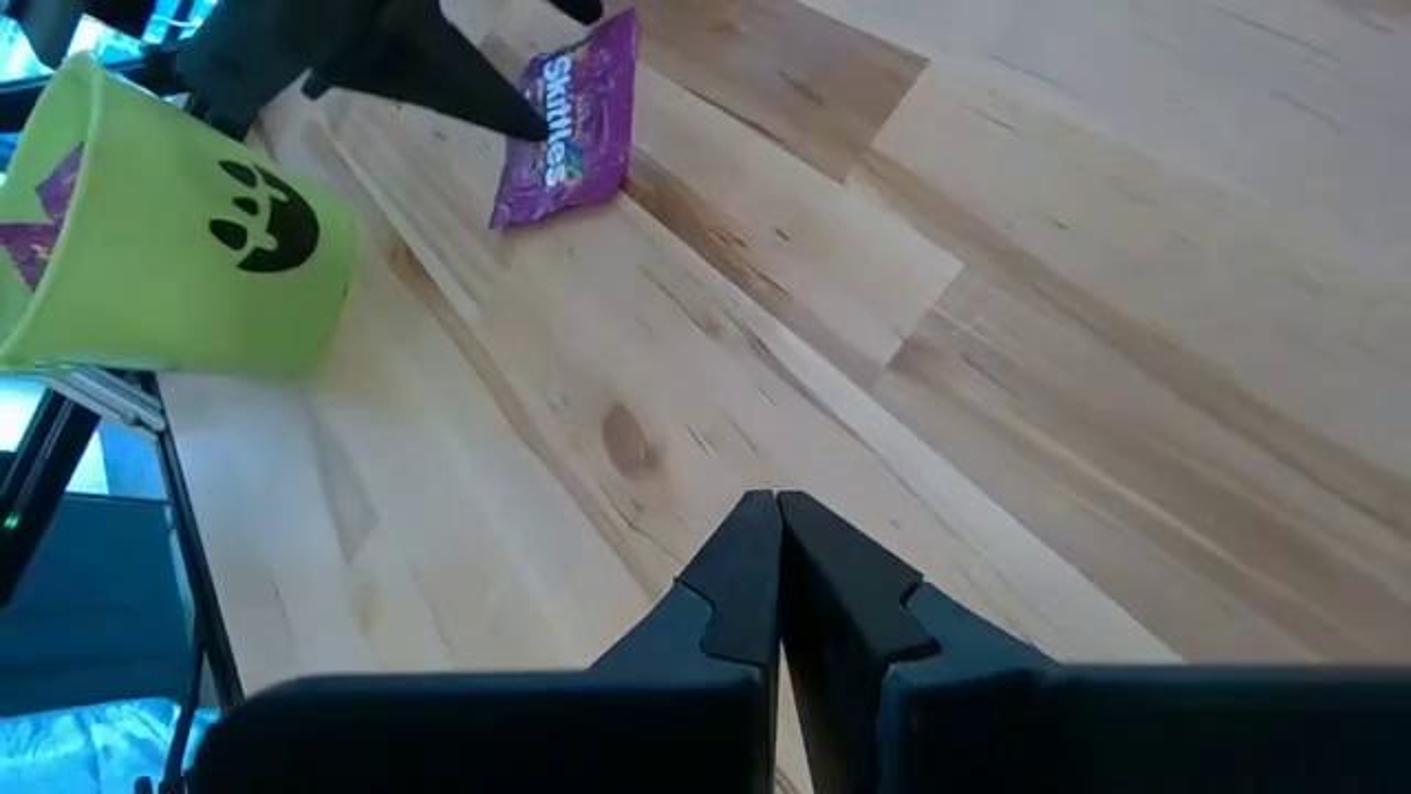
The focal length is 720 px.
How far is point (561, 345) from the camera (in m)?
0.28
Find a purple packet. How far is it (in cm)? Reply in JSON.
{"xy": [565, 173], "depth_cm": 29.2}
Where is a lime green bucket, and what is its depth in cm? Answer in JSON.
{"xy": [192, 283], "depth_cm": 31.8}
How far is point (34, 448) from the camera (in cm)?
56.9
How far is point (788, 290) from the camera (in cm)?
22.2
